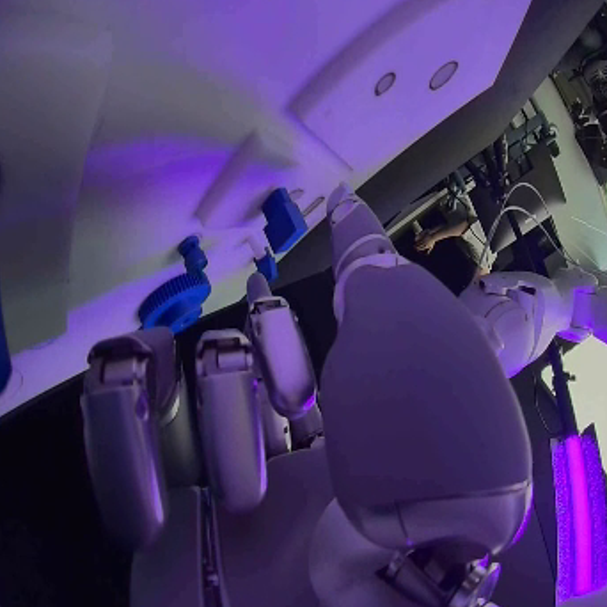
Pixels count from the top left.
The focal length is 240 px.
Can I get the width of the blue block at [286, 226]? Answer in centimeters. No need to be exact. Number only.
2
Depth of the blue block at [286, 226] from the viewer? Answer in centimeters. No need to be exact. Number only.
13
